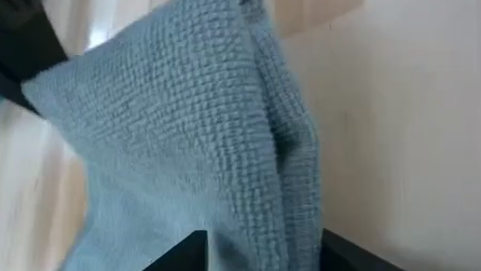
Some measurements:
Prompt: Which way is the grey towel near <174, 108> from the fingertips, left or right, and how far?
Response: 2.4 centimetres left.

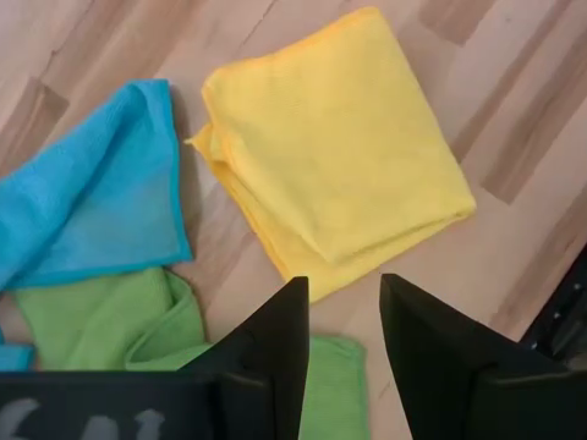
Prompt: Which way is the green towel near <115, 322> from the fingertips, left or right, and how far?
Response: 13.8 centimetres left.

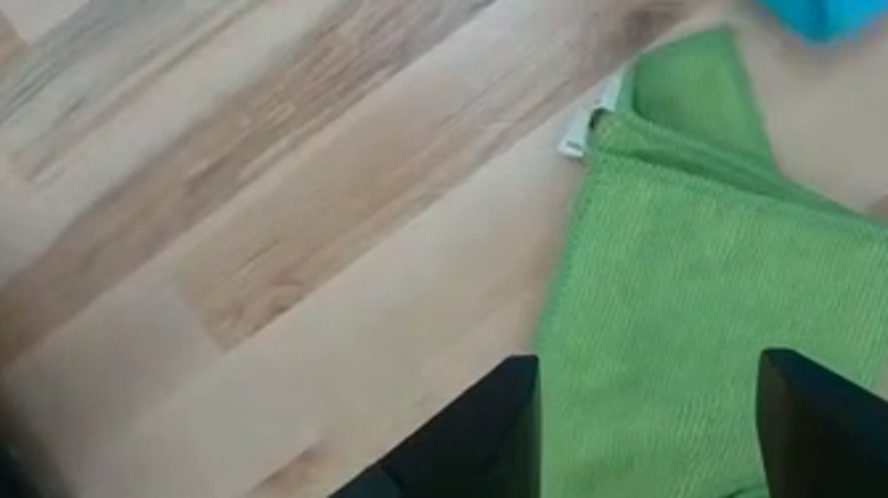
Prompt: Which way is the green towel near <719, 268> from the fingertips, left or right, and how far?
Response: 3.9 centimetres right.

